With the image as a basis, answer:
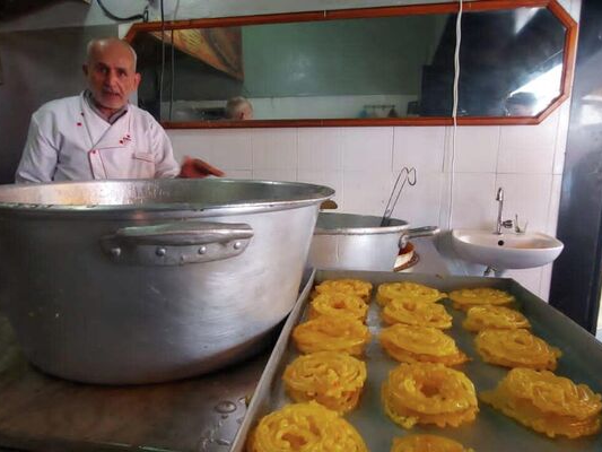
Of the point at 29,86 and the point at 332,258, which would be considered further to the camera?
the point at 29,86

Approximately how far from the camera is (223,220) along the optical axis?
1.31 feet

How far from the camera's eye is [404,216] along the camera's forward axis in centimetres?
201

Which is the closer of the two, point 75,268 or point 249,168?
point 75,268

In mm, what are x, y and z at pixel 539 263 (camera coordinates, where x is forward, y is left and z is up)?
(1665, -1045, -166)

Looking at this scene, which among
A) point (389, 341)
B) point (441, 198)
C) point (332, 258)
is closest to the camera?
point (389, 341)

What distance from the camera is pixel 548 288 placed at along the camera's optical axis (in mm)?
1983

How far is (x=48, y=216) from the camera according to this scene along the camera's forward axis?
0.36 meters

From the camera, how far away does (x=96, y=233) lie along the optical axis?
38 centimetres

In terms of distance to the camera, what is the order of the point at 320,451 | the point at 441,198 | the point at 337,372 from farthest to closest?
the point at 441,198, the point at 337,372, the point at 320,451

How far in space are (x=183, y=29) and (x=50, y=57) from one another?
890mm

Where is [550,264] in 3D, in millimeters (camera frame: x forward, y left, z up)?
(1949, -1281, -200)

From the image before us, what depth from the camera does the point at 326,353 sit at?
550 mm

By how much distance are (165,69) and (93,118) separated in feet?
2.32

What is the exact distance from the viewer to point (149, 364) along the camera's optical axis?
1.49 feet

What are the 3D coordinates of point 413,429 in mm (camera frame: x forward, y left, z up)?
(447, -134, -242)

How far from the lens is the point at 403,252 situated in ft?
4.96

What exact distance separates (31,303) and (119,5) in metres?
2.30

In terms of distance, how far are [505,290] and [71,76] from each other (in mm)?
2540

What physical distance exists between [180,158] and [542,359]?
2024 millimetres

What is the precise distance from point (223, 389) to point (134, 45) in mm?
2212

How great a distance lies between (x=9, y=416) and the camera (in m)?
0.42

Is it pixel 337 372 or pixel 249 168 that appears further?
pixel 249 168
